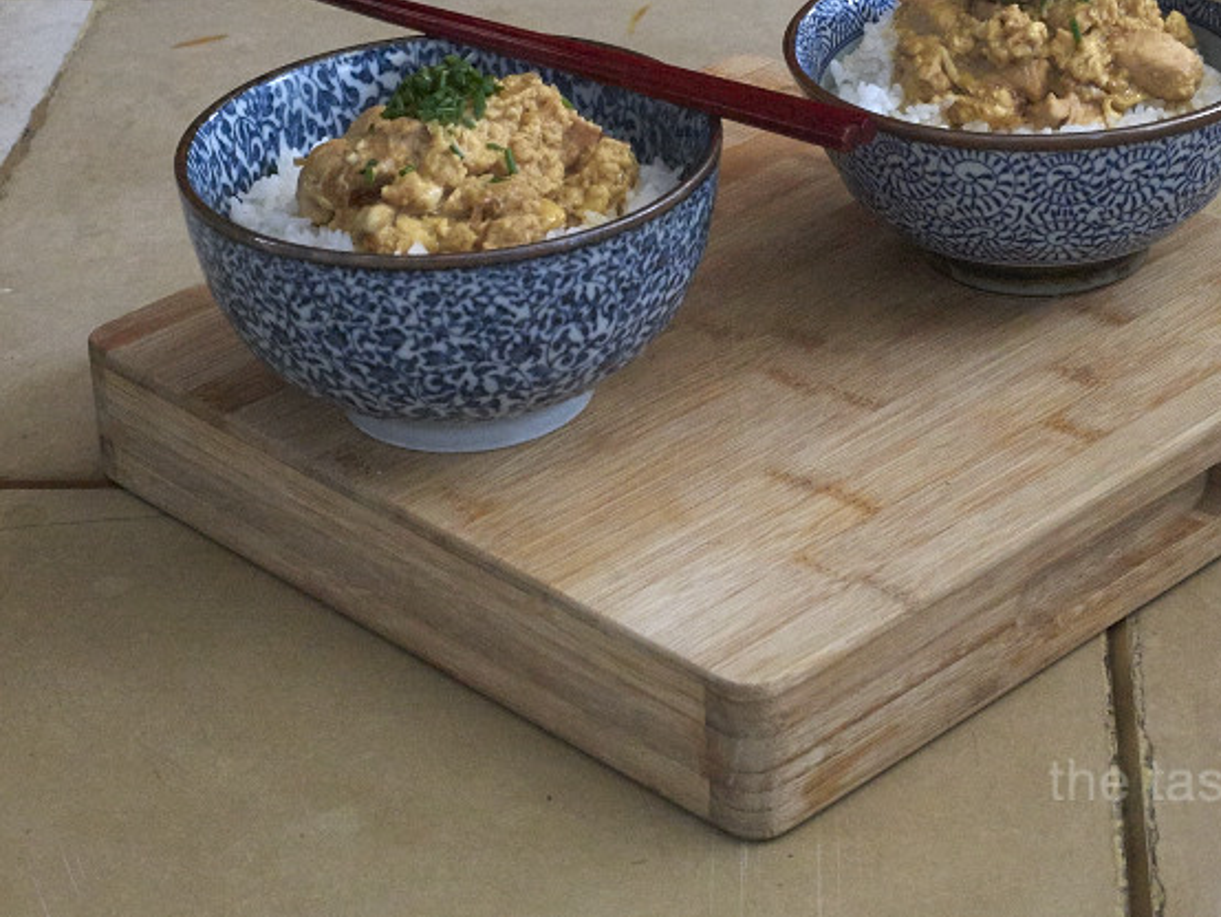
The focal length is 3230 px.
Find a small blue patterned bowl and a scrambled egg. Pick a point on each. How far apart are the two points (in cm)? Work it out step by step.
Small blue patterned bowl: at (444, 303), depth ~ 88.3 cm
Scrambled egg: at (468, 175), depth ~ 91.2 cm
Difference in the image plane ~ 3.7 cm
Depth difference = 91.2 - 88.3 = 2.9 cm
Straight-line distance = sqrt(difference in the image plane**2 + depth difference**2) = sqrt(3.7**2 + 2.9**2) = 4.7 cm
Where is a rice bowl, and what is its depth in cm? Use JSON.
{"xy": [1034, 175], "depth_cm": 95.8}
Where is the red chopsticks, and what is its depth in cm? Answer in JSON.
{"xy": [602, 67], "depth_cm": 97.6}
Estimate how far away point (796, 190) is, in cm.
108.3
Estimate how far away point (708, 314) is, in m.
1.007
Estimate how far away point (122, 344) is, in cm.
99.9
